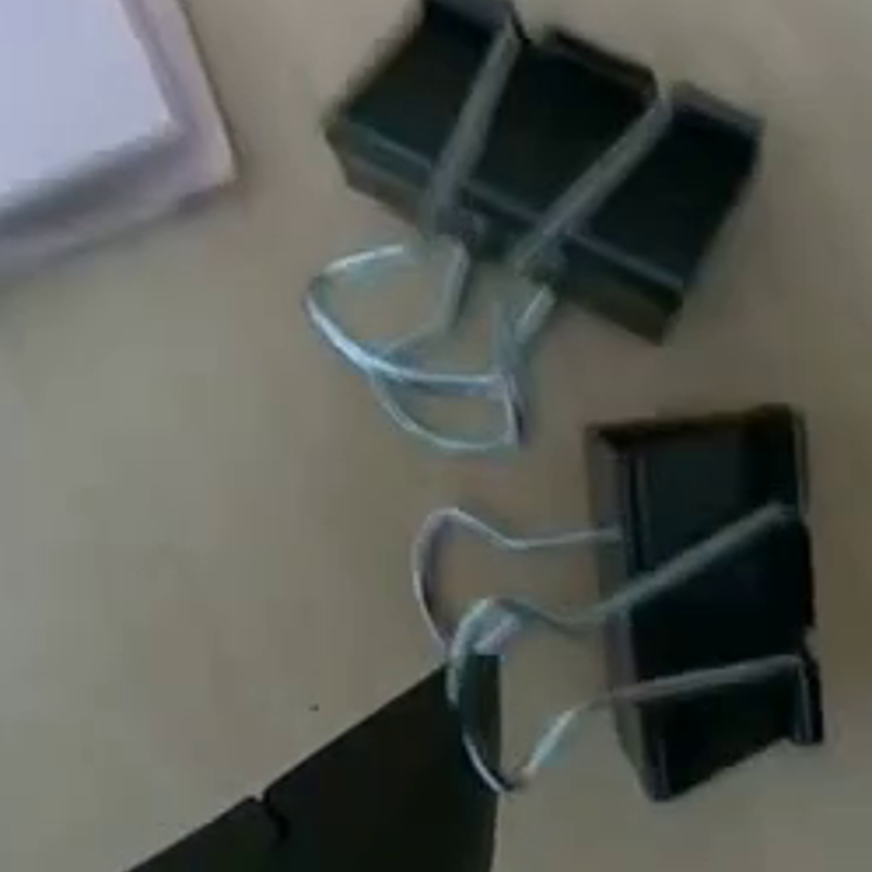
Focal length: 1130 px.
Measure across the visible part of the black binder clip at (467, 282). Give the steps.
Real size ≈ 3.9 cm
Edges: (396, 417), (592, 46)
Size in the image = sqrt((592 - 396)^2 + (417 - 46)^2) = 420 px
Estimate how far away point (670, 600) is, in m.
0.099
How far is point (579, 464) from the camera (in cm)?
10.9
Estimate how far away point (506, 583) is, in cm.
11.3
